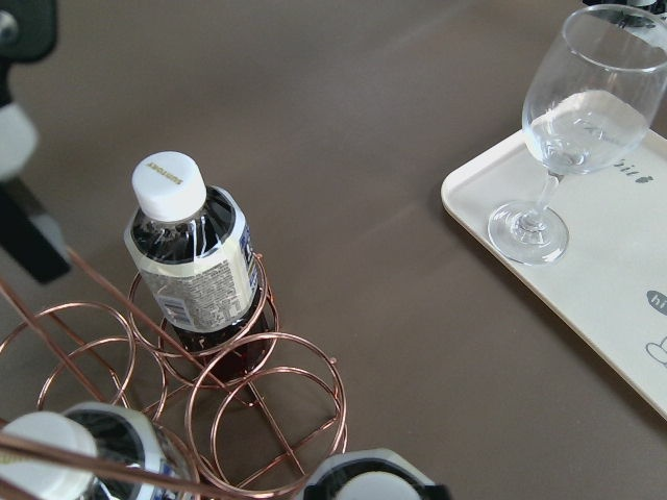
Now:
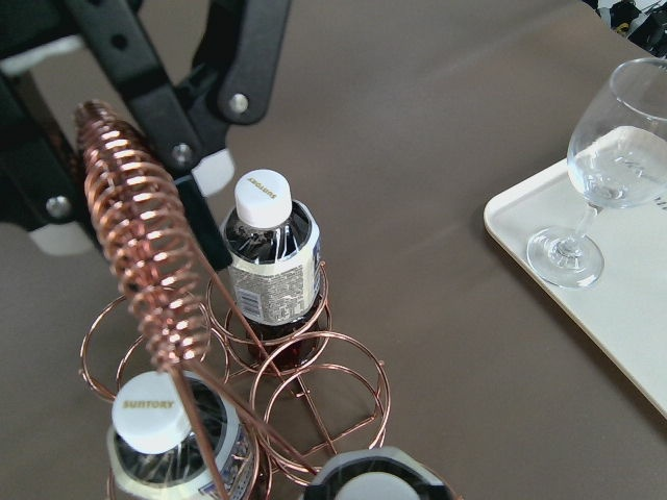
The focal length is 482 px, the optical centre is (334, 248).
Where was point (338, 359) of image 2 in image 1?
[290, 361]
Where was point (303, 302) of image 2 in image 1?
[239, 302]
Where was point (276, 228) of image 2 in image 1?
[190, 220]
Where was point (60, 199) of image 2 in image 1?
out of view
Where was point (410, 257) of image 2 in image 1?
[365, 243]
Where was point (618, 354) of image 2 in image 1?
[588, 331]
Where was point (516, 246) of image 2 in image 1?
[476, 224]
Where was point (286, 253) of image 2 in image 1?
[206, 248]
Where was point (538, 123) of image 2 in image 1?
[493, 93]
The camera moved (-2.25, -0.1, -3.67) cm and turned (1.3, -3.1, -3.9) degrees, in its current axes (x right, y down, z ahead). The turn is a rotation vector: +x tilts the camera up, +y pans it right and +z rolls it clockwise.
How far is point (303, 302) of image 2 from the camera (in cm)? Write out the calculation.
In image 1: (239, 302)
Lens distortion: small
Corrected for the turn = (239, 302) rotated by (-1.3, 3.1, 3.9) degrees = (262, 307)
Disparity in x = 262 − 303 = -41 px
Pixels from centre = 262 − 334 = -72 px
Depth = (focal length × move right − pixels from centre × move ahead) ÷ disparity = (482 × (-2.25) − (-72) × (-3.67)) ÷ (-41) = (-1084.5 − 264.24) ÷ (-41) = -1348.74 ÷ (-41) = 32.9 cm
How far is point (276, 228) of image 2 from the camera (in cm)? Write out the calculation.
In image 1: (190, 220)
Lens distortion: small
Corrected for the turn = (190, 220) rotated by (-1.3, 3.1, 3.9) degrees = (220, 223)
Disparity in x = 220 − 276 = -56 px
Pixels from centre = 220 − 334 = -114 px
Depth = (focal length × move right − pixels from centre × move ahead) ÷ disparity = (482 × (-2.25) − (-114) × (-3.67)) ÷ (-56) = (-1084.5 − 418.38) ÷ (-56) = -1502.88 ÷ (-56) = 26.8 cm
